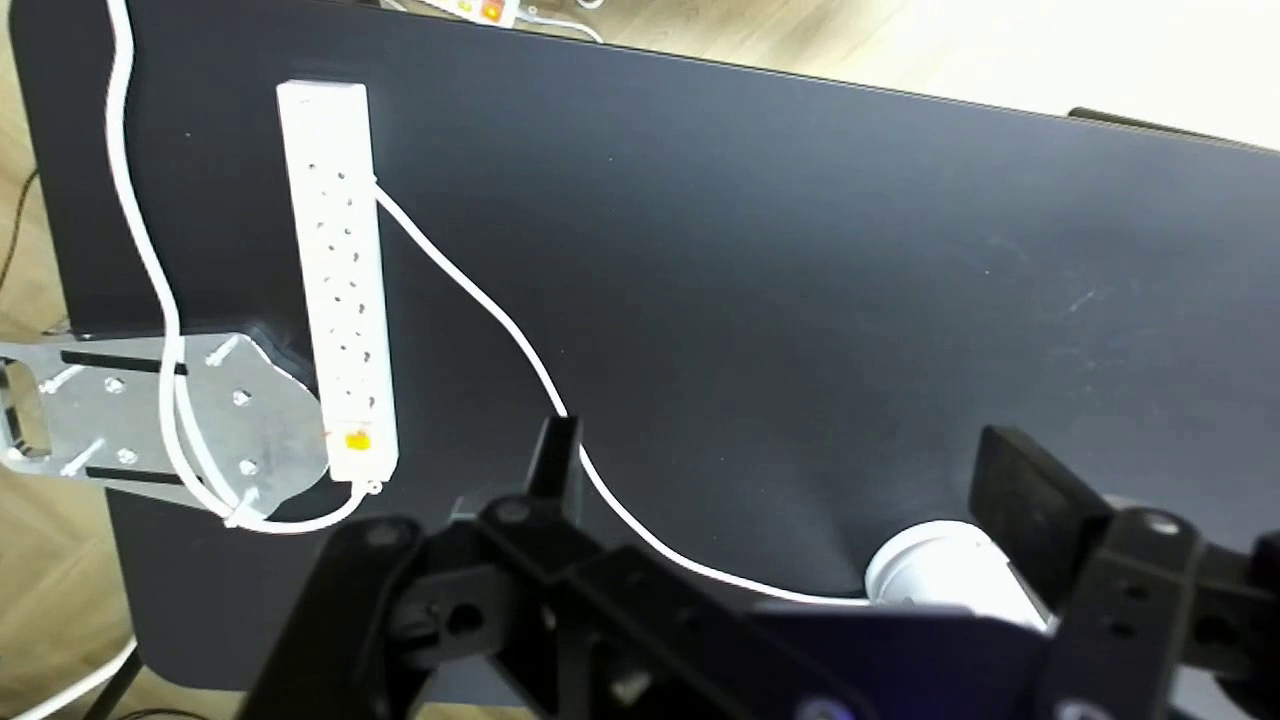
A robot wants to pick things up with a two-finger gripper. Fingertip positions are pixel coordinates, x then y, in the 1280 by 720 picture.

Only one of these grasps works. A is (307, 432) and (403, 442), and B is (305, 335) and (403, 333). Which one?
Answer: B

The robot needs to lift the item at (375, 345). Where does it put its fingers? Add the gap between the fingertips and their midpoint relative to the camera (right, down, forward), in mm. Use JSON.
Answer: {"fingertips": [[309, 367], [410, 357]], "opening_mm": 87, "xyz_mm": [-242, -2, 628]}

